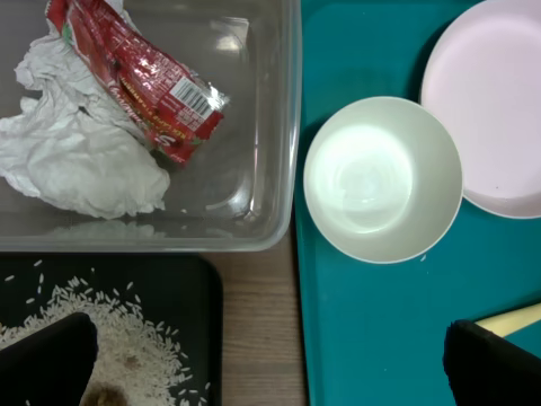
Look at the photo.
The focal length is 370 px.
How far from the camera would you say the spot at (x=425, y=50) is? 316 mm
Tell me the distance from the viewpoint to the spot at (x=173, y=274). 290 mm
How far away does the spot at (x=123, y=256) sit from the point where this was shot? 285 mm
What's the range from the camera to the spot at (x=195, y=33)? 289 mm
